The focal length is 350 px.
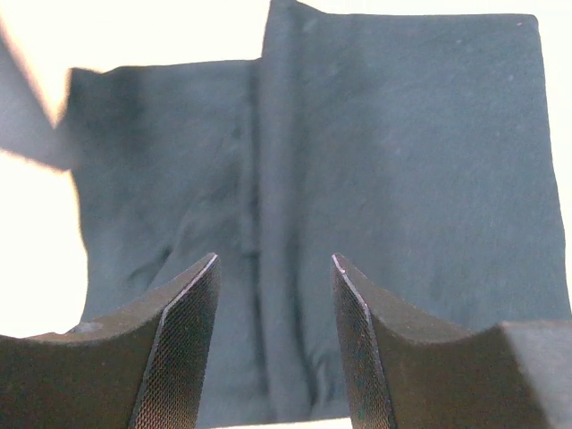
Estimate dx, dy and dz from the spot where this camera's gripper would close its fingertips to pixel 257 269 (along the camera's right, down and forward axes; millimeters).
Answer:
(-14, 16, 76)

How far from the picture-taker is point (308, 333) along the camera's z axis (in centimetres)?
22.5

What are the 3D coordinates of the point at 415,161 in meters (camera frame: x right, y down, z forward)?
(0.083, -0.038, 0.229)

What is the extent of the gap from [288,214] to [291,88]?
0.273ft

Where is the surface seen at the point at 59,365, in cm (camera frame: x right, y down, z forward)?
(-3.2, 2.0, 4.8)

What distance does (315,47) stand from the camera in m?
0.230

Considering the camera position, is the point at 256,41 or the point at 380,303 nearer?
the point at 380,303

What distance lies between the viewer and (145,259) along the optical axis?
22.5cm

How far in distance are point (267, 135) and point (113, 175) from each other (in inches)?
4.09

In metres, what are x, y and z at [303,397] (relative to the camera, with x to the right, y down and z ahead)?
(0.010, 0.114, 0.224)

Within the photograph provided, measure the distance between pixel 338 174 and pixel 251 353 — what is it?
5.04 inches

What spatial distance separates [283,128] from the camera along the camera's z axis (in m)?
0.228

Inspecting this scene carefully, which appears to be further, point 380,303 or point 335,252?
point 335,252

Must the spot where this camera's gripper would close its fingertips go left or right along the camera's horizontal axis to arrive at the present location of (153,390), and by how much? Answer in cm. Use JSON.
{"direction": "left", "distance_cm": 2.5}

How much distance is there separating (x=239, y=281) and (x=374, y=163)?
116 millimetres

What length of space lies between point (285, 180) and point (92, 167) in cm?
12.6

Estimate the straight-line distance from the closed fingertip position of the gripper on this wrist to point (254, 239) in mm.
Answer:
78

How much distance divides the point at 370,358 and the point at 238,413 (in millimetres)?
176

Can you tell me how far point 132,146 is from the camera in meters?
0.226

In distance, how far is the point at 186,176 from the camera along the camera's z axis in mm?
226

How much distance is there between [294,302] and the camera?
0.739 feet

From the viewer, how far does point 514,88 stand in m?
0.231

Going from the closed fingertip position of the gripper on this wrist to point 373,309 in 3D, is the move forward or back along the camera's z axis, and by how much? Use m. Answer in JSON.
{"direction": "back", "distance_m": 0.063}

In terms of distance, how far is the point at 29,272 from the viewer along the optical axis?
0.224m
